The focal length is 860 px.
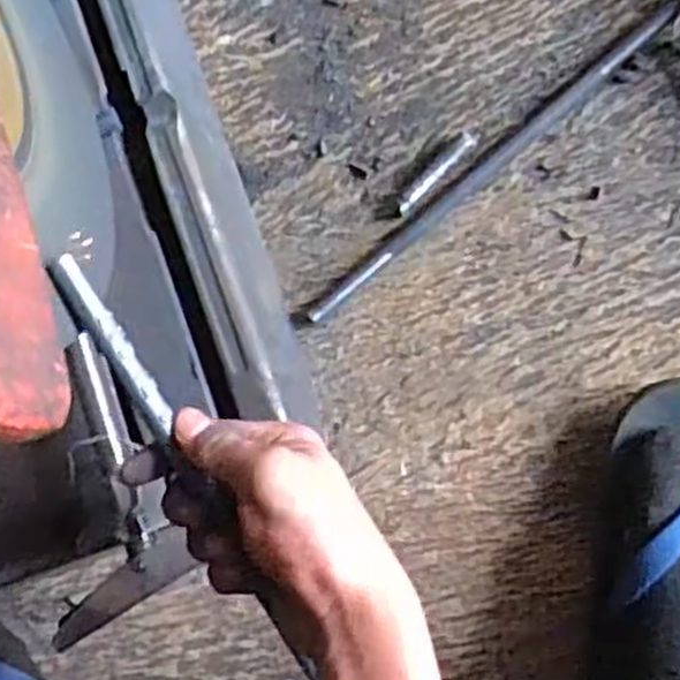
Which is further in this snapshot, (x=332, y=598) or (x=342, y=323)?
(x=342, y=323)

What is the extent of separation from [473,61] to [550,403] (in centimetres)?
22.4

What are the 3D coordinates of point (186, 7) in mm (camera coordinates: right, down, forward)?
(-105, -228, 590)

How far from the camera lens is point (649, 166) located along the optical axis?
526 mm

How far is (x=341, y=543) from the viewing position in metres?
0.332

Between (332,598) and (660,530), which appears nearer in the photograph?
(332,598)

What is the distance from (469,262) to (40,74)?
27.1 cm

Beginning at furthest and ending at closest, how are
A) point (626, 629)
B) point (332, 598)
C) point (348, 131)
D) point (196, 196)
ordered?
1. point (348, 131)
2. point (196, 196)
3. point (626, 629)
4. point (332, 598)

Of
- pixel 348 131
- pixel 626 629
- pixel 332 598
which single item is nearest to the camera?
pixel 332 598

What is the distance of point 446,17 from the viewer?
555 millimetres

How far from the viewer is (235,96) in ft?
1.906

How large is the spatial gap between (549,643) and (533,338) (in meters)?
0.188

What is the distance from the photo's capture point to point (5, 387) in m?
0.271

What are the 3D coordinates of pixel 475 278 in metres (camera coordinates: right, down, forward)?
(0.086, -0.039, 0.543)

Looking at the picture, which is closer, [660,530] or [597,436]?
[660,530]

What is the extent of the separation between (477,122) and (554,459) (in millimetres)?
217

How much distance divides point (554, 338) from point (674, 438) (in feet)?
0.307

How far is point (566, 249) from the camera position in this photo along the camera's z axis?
53.3 cm

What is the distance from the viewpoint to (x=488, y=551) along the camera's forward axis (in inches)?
20.96

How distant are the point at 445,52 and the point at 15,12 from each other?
26.3 centimetres

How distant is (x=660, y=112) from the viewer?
0.524 meters

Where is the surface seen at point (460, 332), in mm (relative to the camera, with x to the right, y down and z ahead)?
(76, -5, 544)

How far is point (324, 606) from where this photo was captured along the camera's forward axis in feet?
1.087
